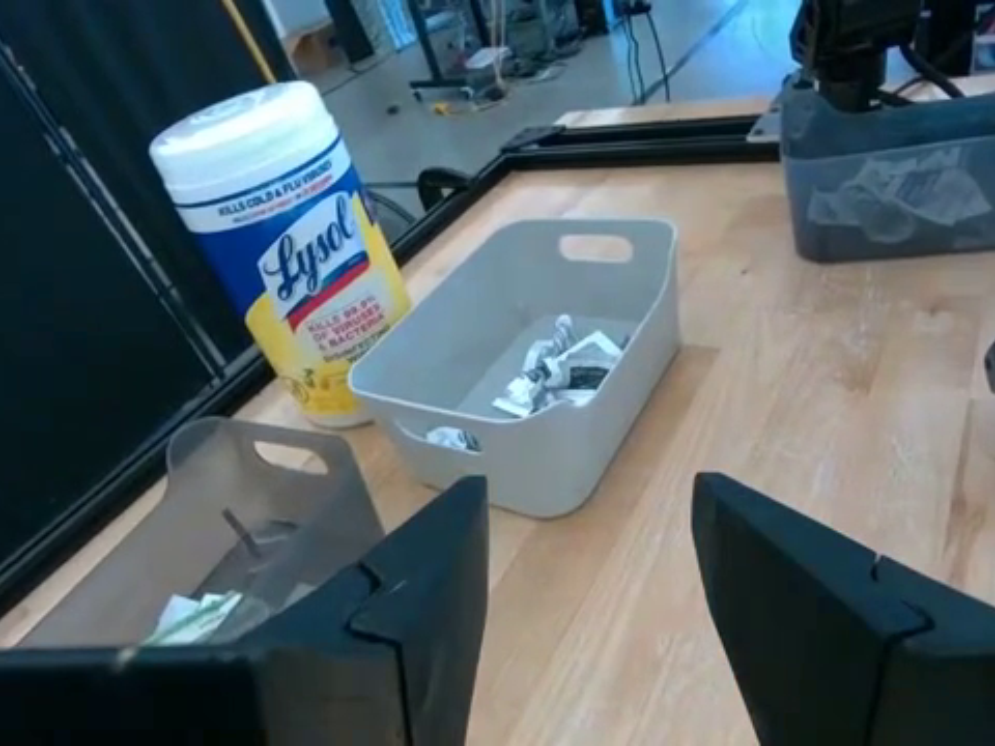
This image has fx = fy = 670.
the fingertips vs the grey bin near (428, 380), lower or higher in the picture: Lower.
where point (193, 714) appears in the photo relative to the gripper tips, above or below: Below.
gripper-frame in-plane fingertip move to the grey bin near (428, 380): 7.3 cm left, 9.4 cm down.
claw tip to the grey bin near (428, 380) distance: 33.5 cm.
